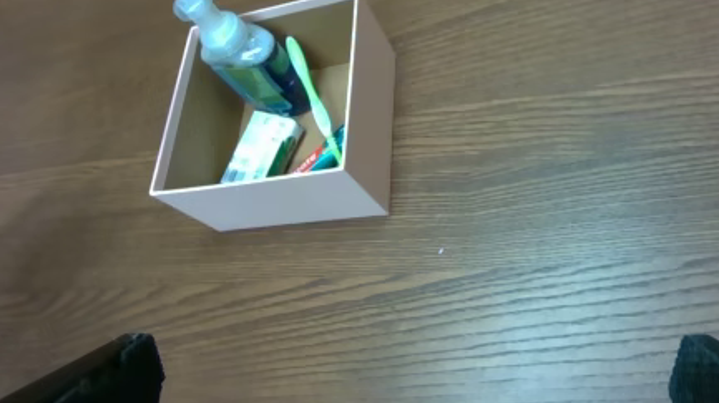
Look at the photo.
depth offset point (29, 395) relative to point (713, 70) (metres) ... -0.351
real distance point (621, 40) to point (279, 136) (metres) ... 0.341
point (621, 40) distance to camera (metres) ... 0.470
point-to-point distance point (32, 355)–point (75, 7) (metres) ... 0.537
